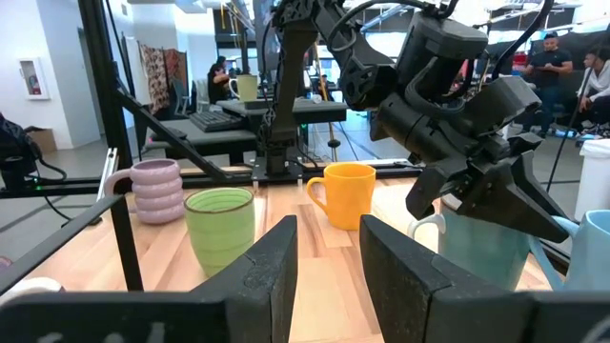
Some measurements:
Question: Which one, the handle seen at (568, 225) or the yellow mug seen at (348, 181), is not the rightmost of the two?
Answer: the yellow mug

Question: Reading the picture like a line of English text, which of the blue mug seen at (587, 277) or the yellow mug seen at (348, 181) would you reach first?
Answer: the yellow mug

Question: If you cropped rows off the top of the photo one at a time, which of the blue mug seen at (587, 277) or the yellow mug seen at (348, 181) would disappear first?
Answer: the yellow mug

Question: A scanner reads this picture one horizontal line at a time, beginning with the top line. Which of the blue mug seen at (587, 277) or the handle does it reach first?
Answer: the handle

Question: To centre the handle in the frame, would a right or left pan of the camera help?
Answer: right

